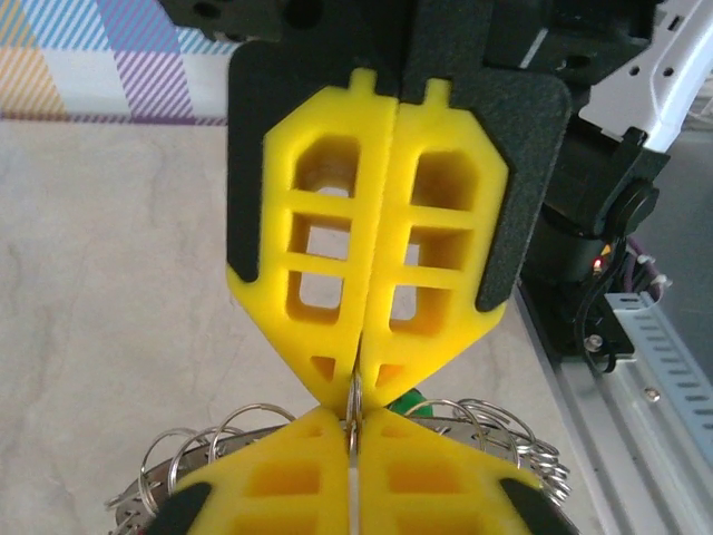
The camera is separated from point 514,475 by 64 millimetres.
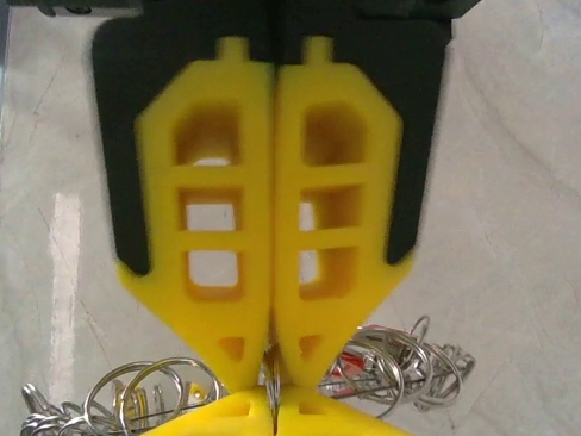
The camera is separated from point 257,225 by 75 millimetres.
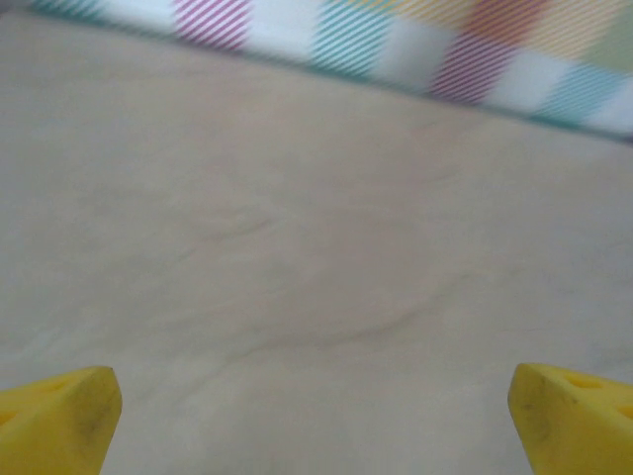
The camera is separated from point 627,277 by 428 millimetres.
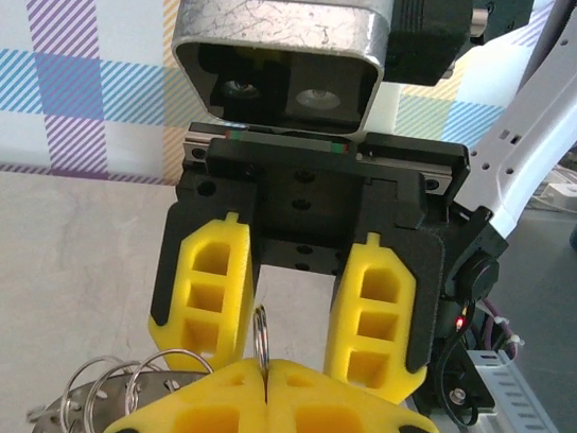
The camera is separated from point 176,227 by 125 millimetres.
